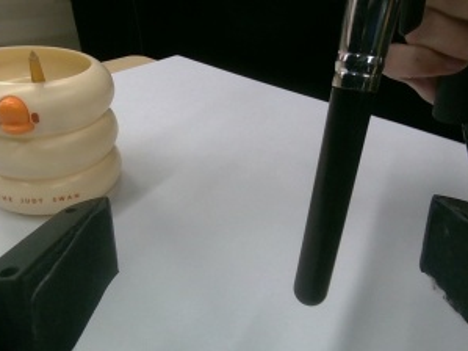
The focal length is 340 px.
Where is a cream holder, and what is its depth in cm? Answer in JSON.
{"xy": [38, 132], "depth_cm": 20.9}
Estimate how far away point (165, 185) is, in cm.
29.9
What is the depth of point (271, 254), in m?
0.247
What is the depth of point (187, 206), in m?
0.280
